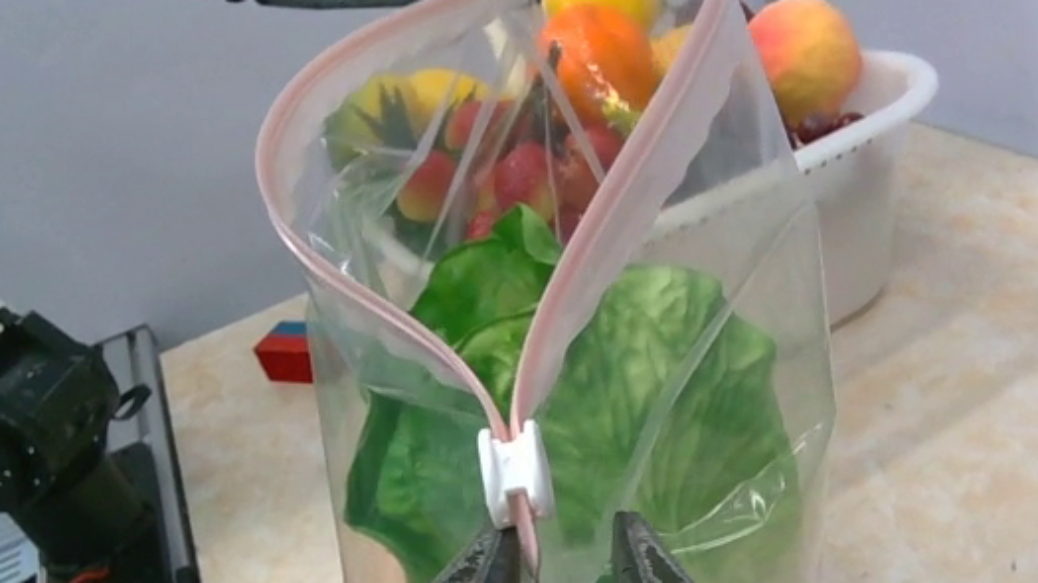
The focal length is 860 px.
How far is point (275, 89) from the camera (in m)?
0.748
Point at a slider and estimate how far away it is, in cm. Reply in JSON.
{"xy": [511, 475], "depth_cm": 13.8}
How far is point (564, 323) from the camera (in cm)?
14.5
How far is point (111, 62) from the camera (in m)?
0.684
